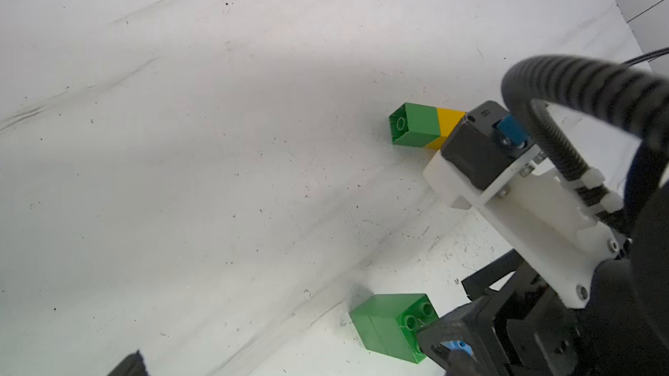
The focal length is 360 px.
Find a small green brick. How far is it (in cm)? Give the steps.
Pixel: (388, 319)
Endpoints: (383, 353), (400, 294)
Span in the image = √((400 − 383)² + (353 − 294)²) = 61 px
Physical span ≈ 4.9 cm
Distance = focal length × physical span ÷ span in the image = 360 × 4.9 ÷ 61 = 28.9 cm
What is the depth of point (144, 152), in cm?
30.2
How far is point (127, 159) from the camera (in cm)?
29.6
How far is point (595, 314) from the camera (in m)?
0.154
